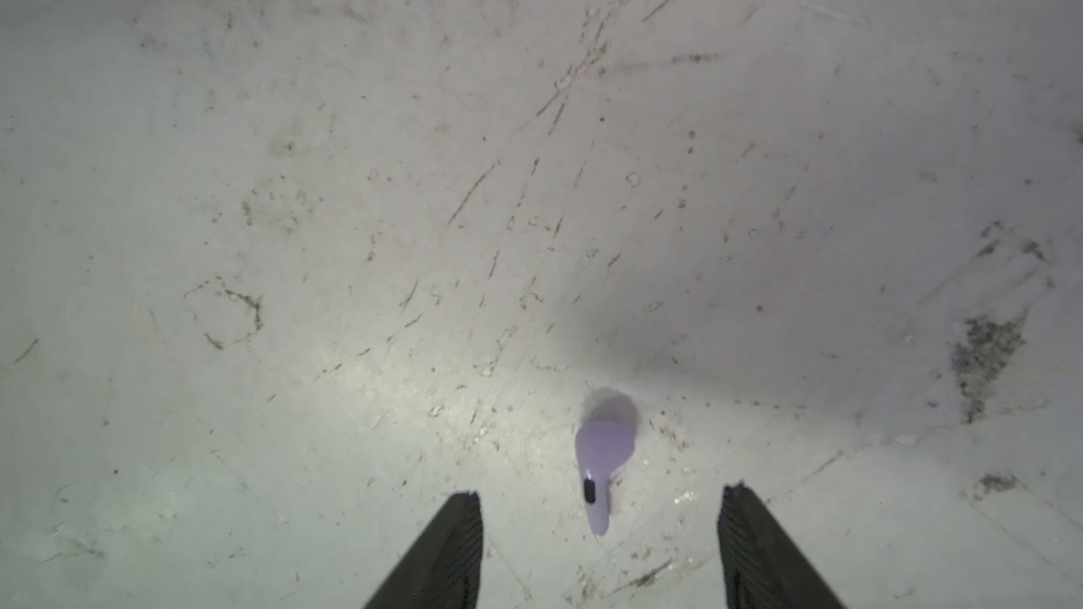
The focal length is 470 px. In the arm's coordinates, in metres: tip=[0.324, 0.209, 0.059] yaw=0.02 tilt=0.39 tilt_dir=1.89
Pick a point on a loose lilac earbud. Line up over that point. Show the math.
Loose lilac earbud: pixel (604, 449)
Going straight down, the gripper lands at: (606, 424)
Error right in the picture ≈ 0.000 m
Error up in the picture ≈ -0.005 m
Picture right, in the arm's axes = (cos(yaw), sin(yaw)) = (cos(0.02), sin(0.02)) = (1.000, 0.020)
Picture up, in the arm's axes = (-sin(yaw), cos(yaw)) = (-0.020, 1.000)
Move = error right × picture right + error up × picture up = 0.000 × (1.000, 0.020) + (-0.005) × (-0.020, 1.000) = (0.000, -0.005) m
Target = tip + move = (0.324, 0.209) + (0.000, -0.005) = (0.324, 0.204) m
Distance to move = √(0.000² + (-0.005)²) = 0.005 m
Already lined up (within 0.02 m)? 0.005 < 0.02, so yes
